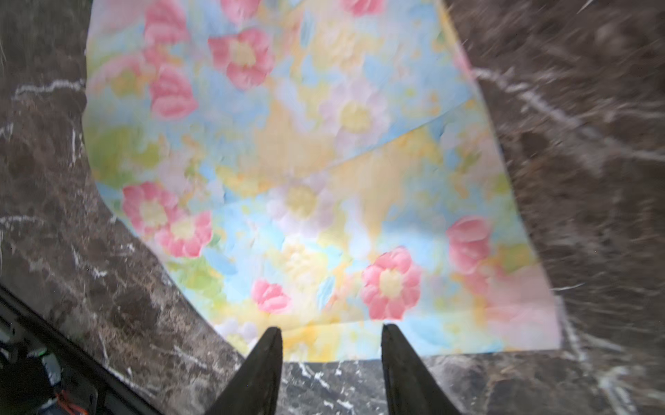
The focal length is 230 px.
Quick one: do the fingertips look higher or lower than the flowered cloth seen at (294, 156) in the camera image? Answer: Lower.
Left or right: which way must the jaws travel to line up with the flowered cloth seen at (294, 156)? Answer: Left.
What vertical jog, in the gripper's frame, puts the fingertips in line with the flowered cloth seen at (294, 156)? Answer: 3.9 cm up.
